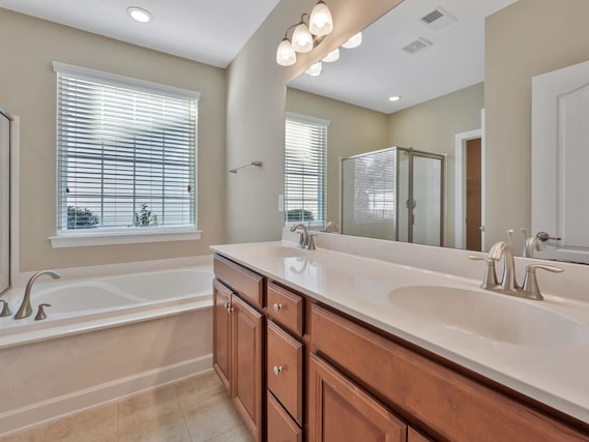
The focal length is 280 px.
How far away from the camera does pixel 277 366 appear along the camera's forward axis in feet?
3.39

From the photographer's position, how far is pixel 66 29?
7.74 feet

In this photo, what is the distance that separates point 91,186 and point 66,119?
573mm

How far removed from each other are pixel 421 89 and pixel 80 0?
2490mm

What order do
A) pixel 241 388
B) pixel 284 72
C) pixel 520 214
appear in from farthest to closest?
pixel 284 72
pixel 241 388
pixel 520 214

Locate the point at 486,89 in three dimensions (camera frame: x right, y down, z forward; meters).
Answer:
(0.67, -0.46, 0.96)

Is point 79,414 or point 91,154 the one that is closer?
point 79,414

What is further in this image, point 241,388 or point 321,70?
point 321,70

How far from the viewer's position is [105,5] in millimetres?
2102

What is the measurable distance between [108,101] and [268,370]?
267 cm

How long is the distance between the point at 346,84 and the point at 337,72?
0.10 m

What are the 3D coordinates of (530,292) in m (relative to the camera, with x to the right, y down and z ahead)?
(0.64, 0.19, 0.75)

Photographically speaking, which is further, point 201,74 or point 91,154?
point 201,74

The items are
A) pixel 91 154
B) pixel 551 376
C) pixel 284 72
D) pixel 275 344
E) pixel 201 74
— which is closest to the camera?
pixel 551 376

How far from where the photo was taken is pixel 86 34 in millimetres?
2424

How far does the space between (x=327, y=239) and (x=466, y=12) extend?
1186 mm

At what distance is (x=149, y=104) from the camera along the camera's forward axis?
2717 mm

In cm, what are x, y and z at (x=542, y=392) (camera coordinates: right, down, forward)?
(34, 24, 38)

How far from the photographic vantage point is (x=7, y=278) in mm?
2165

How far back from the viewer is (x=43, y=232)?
7.59 ft

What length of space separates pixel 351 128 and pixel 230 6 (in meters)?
1.45

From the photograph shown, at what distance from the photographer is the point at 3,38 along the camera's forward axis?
2.15 metres

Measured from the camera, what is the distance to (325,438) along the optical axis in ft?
2.65
